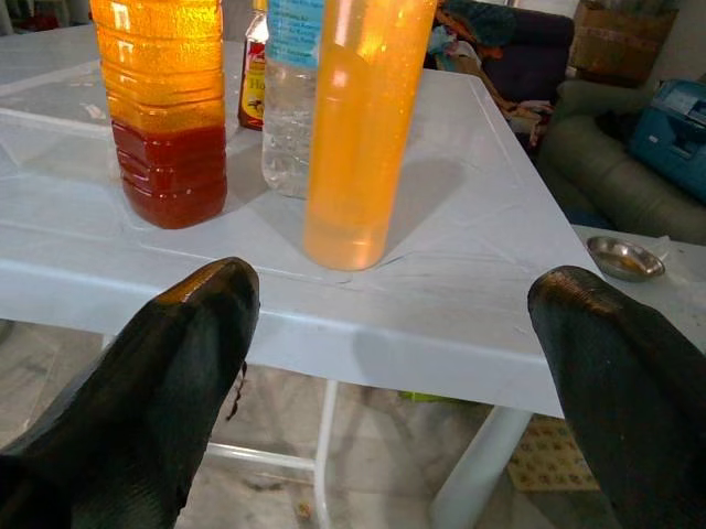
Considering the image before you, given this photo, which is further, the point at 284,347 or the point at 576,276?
the point at 284,347

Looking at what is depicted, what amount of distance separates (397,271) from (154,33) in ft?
0.570

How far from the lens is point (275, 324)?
0.220m

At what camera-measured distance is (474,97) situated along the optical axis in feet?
2.256

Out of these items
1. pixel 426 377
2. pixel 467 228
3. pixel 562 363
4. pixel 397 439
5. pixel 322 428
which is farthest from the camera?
pixel 397 439

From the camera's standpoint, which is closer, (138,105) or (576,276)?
(576,276)

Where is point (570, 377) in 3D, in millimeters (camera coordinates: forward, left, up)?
(86, -42, -23)

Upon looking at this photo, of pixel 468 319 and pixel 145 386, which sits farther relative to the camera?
pixel 468 319

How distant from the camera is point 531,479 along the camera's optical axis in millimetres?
969

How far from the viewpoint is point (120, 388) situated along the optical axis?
0.194 feet

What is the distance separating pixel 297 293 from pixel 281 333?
23mm

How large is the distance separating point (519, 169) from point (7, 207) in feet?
1.357

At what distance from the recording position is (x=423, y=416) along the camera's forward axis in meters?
1.063

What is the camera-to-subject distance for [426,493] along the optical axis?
90.9 centimetres

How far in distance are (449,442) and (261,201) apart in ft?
2.891

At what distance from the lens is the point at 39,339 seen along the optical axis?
1100 mm

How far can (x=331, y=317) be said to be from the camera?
0.222m

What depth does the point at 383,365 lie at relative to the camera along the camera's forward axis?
8.68 inches

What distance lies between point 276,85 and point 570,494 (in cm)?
104.5

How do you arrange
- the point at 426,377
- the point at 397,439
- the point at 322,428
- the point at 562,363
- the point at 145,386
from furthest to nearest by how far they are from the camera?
1. the point at 397,439
2. the point at 322,428
3. the point at 426,377
4. the point at 562,363
5. the point at 145,386

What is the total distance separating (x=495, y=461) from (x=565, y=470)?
1.352 feet

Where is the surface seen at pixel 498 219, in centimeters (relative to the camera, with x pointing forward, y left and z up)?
(33.6, -11.0, 3.0)

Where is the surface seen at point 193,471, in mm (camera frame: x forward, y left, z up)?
(78, 28, -37)
